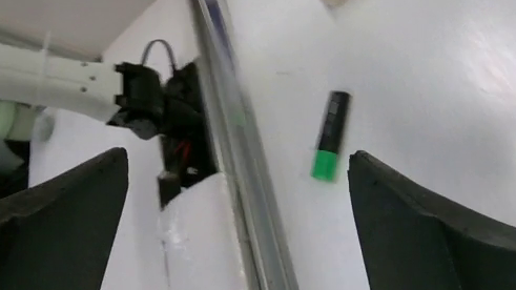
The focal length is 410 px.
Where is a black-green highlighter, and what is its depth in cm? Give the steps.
Position in the image: (326, 158)
Edge pixels: (322, 180), (339, 91)
Size in pixels = sqrt((339 - 322)^2 + (180 - 91)^2) = 91 px
True size ≈ 10.4 cm
Depth = focal length * true size / size in pixels = 410 * 10.4 / 91 = 46.9 cm
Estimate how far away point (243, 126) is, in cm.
58.1
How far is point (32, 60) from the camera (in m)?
0.464
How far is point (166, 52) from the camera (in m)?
0.744
